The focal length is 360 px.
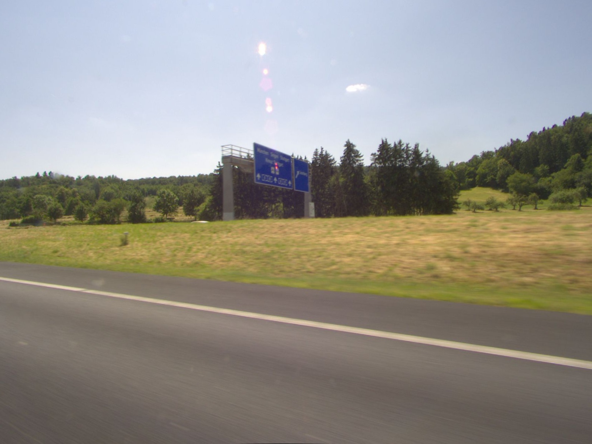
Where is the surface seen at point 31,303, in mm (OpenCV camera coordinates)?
(-5466, 1618, 7251)

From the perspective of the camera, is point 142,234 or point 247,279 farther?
point 142,234

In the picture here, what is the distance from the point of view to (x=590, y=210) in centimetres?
1938

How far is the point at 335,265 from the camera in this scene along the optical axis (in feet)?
44.3

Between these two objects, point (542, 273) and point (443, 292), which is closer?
point (443, 292)

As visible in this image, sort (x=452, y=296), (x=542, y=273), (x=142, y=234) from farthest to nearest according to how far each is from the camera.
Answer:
1. (x=142, y=234)
2. (x=542, y=273)
3. (x=452, y=296)

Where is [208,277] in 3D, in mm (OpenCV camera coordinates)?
(-2884, 1757, 11792)

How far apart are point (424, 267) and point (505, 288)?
96.9 inches

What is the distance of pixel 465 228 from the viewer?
16.2m

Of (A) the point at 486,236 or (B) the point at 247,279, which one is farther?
(A) the point at 486,236

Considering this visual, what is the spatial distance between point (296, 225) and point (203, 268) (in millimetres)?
7652

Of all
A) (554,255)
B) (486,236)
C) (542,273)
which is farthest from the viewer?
(486,236)

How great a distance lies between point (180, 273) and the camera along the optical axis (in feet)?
41.0

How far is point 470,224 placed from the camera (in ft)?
55.0

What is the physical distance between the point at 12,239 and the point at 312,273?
95.3 feet

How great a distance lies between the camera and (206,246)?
18568 mm

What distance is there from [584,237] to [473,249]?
11.7 feet

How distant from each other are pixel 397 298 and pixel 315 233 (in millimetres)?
11218

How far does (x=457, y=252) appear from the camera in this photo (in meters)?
12.7

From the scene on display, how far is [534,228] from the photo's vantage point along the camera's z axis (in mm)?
14868

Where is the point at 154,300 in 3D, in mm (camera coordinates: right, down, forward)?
(-3080, 1631, 7716)

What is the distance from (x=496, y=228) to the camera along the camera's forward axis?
15.7 meters

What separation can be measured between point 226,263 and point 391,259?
687cm
